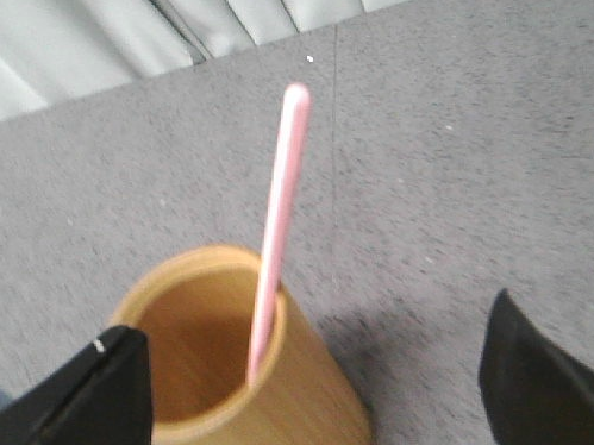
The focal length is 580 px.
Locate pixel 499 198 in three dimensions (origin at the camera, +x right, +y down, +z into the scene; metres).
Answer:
(0.133, -0.016, 0.385)

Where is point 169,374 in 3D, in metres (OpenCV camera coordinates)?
(-0.058, 0.069, 0.271)

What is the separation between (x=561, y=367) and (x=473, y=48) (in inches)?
17.60

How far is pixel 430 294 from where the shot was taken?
0.359 m

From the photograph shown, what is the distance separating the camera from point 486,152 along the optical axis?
41.3cm

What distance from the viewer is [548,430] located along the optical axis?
0.088 meters

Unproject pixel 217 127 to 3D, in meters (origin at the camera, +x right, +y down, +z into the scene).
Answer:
(-0.075, -0.089, 0.549)

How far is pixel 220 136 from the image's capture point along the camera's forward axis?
0.538m

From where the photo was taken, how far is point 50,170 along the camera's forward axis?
605 millimetres

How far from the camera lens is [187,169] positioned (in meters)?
0.526

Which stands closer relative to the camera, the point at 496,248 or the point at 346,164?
the point at 496,248

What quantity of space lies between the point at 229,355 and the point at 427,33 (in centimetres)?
36.0

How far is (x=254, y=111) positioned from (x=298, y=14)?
11.9cm

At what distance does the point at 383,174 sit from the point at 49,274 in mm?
293

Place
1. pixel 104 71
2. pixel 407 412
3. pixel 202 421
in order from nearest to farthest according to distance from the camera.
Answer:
pixel 202 421 < pixel 407 412 < pixel 104 71

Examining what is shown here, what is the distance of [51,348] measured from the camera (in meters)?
0.447

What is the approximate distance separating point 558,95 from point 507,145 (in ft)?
0.189

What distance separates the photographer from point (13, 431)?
7.8 centimetres

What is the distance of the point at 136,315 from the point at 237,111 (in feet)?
1.075

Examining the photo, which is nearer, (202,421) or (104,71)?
(202,421)

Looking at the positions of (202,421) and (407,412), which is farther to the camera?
(407,412)

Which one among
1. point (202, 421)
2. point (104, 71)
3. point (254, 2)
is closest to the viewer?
point (202, 421)

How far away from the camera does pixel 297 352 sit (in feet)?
0.774
